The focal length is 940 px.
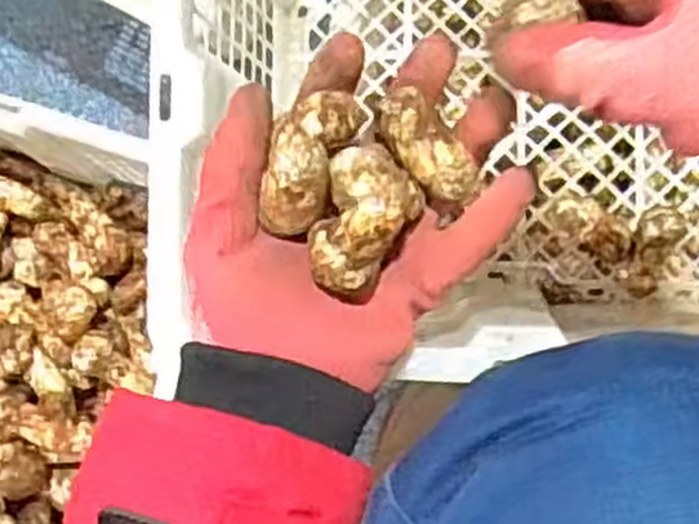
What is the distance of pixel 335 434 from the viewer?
359 millimetres

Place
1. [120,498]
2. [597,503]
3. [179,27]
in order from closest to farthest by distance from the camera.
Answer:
[597,503] < [120,498] < [179,27]

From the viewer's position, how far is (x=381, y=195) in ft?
1.105

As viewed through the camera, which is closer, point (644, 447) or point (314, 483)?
point (644, 447)

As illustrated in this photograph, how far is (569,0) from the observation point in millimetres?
299

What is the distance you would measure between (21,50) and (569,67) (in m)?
0.591

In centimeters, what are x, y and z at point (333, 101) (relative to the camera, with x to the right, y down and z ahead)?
(-0.6, -5.9, 34.4)

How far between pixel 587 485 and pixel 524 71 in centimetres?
12.7

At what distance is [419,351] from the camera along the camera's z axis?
15.45 inches

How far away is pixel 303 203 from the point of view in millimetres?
343

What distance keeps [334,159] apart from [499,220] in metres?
0.067

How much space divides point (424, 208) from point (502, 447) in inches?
4.80

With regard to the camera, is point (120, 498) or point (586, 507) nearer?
point (586, 507)

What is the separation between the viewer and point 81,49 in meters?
0.753

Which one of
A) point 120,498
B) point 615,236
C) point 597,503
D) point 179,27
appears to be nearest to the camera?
point 597,503

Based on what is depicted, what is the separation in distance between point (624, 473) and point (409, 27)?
36.4 centimetres

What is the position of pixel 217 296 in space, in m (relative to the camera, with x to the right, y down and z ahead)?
(-0.049, 0.013, 0.346)

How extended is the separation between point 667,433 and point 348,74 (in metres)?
0.177

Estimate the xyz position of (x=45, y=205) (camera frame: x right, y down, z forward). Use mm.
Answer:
(-225, -42, 691)

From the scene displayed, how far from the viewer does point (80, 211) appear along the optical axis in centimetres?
69.8

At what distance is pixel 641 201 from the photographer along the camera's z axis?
0.537 metres

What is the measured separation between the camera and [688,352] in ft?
0.907
